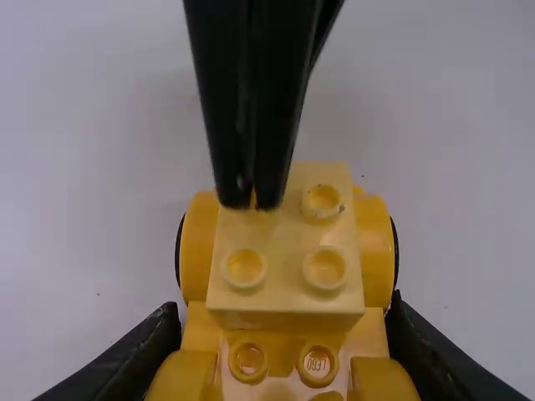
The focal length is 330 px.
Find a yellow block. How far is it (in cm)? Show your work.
Pixel: (285, 271)
Endpoints: (214, 247), (357, 247)
Size in pixels = 357 - 214 = 143 px
Actual size ~ 3.2 cm
Distance = focal length * actual size / size in pixels = 330 * 3.2 / 143 = 7.4 cm
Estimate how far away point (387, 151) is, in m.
0.142
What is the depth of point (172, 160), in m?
0.141
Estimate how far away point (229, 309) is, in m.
0.068
